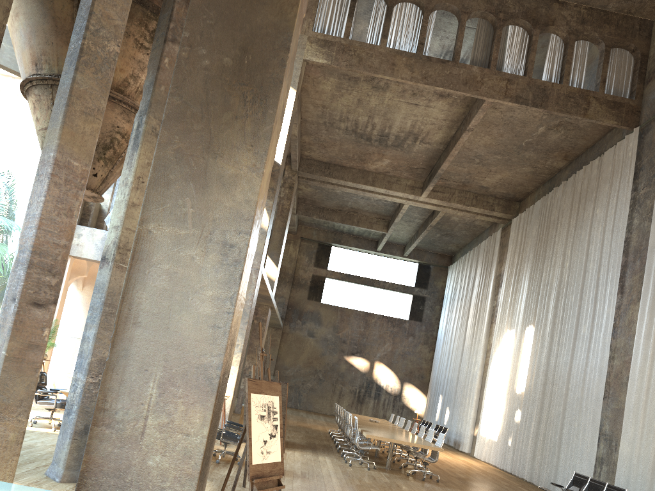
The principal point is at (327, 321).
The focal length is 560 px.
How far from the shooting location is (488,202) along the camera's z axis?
20405 mm

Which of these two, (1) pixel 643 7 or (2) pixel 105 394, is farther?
(1) pixel 643 7

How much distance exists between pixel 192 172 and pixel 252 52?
139cm

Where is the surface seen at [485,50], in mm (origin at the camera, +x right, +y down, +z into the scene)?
(3808, -6530, 13523)

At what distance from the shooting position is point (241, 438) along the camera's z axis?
5.60 m

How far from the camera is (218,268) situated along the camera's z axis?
5.45m

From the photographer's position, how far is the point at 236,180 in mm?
5540

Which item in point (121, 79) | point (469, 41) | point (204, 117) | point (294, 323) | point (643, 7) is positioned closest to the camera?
point (204, 117)

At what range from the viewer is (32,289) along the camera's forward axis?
4651mm

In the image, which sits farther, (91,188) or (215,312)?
(91,188)

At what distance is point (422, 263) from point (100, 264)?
2449 centimetres

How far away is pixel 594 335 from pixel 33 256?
39.2 ft

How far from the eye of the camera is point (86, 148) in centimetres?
489

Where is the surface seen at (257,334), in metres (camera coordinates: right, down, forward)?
(-2.43, 0.46, 19.52)

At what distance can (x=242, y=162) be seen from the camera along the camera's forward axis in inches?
219

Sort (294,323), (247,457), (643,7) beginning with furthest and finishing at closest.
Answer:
(294,323), (643,7), (247,457)

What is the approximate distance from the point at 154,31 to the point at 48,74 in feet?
4.99

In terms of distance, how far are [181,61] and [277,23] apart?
1.05 meters

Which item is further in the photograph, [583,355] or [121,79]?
[583,355]

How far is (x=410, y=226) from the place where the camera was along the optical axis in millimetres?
25885

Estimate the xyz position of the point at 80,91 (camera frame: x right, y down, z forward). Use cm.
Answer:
(-212, -197, 482)

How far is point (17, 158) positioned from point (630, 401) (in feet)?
183

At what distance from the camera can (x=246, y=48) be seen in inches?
224
